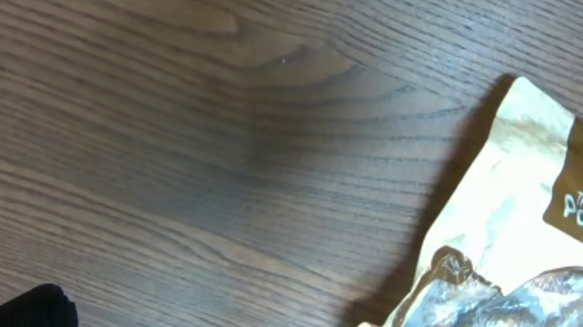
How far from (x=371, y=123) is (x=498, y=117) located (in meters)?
0.069

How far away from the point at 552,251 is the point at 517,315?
0.043 meters

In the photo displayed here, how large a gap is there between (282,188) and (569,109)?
0.560 feet

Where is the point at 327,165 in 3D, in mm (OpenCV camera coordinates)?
(22, 1, 292)

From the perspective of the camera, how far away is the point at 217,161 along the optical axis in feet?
0.971

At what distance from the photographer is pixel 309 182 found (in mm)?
295

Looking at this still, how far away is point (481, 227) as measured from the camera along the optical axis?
26.4cm

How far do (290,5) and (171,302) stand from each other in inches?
7.62

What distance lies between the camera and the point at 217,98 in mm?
286

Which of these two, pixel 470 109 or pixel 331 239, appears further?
pixel 331 239

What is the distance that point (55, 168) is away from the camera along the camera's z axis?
304mm

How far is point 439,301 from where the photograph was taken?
0.923 feet

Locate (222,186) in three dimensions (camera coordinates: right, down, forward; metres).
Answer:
(-0.040, 0.013, 0.300)

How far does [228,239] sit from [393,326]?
10.9 centimetres

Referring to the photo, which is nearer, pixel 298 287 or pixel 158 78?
pixel 158 78

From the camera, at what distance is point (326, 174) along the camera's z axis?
0.293 metres

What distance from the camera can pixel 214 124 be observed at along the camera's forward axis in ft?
0.952

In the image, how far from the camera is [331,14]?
270 millimetres

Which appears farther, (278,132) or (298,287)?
(298,287)

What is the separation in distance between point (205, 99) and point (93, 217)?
9.9 cm

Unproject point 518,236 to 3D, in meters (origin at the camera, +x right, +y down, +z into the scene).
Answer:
(0.121, 0.039, 0.261)
